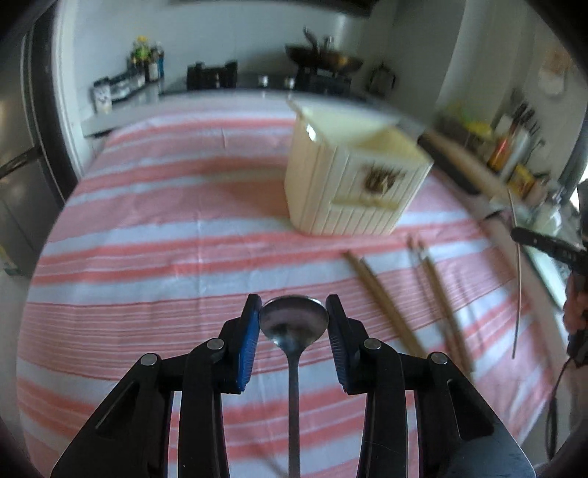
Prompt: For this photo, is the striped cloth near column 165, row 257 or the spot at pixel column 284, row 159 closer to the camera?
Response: the striped cloth near column 165, row 257

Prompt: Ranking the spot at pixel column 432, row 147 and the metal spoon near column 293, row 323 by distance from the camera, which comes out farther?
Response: the spot at pixel column 432, row 147

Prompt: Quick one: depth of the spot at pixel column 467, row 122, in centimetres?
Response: about 58.7 cm

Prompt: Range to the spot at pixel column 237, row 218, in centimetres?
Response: about 28.8 cm

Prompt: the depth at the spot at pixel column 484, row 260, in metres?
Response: about 0.324 m

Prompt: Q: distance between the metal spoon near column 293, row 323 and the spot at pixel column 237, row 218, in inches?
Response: about 8.2 in

